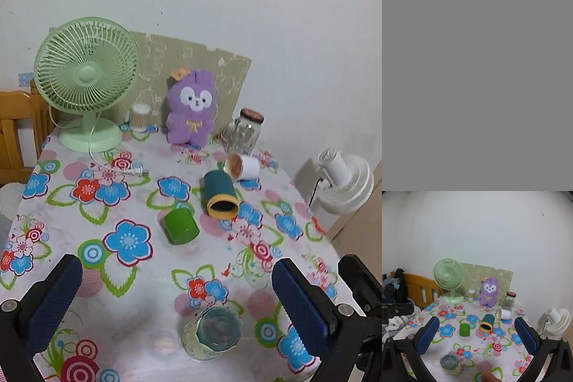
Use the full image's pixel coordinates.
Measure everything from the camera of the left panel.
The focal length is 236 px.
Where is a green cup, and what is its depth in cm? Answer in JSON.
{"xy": [181, 226], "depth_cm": 38.7}
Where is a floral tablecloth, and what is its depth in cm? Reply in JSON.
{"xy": [134, 305], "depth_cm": 31.0}
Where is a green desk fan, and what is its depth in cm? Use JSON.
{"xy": [87, 84], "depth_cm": 39.8}
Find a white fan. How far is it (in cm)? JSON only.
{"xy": [342, 183], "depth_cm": 78.6}
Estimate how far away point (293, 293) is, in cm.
8.7
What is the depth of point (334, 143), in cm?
90.7
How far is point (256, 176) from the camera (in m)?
0.590
